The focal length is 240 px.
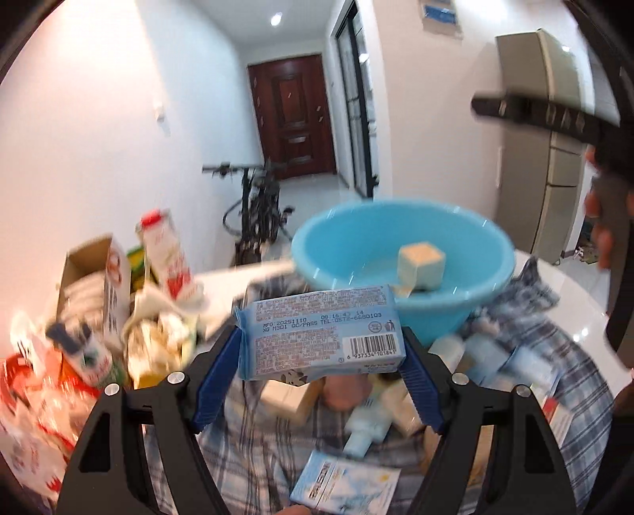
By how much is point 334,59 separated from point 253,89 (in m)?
1.406

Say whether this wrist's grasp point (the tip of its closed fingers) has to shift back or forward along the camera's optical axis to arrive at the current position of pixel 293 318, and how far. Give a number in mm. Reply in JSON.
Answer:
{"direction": "back", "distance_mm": 22}

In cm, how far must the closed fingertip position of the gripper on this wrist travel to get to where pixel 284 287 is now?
27.2

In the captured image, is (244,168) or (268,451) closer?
(268,451)

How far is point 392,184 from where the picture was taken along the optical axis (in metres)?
1.451

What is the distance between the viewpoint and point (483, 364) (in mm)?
227

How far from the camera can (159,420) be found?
48 mm

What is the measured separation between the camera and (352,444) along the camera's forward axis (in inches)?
7.35

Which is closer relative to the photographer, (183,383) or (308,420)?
(183,383)

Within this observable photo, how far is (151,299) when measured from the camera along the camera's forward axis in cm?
33.2

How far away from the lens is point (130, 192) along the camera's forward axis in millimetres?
747

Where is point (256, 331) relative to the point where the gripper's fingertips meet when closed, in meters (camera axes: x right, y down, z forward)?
(-0.028, -0.003, -0.021)

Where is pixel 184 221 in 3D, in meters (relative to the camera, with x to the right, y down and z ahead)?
(-0.733, -0.240, 1.206)

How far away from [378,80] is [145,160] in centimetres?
139.5

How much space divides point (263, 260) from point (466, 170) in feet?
5.565

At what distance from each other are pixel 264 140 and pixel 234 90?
4.230ft

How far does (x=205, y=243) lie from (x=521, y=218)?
2.208m

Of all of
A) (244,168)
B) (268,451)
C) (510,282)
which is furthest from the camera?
(244,168)

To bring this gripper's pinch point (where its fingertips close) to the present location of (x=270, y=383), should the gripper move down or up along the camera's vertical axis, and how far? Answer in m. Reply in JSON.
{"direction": "down", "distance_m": 0.087}

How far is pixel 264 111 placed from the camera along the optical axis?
3.237 m

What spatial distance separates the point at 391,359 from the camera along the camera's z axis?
9.0 centimetres

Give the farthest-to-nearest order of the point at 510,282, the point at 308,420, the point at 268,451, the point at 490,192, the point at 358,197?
1. the point at 358,197
2. the point at 490,192
3. the point at 510,282
4. the point at 308,420
5. the point at 268,451

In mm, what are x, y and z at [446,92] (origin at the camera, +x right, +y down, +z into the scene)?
(827, -1091, 1084)

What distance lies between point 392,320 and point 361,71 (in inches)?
102.18

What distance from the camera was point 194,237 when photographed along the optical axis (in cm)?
131.2

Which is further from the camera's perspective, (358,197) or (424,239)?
(358,197)

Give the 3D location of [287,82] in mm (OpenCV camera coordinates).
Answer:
(-438, -2822, 2996)
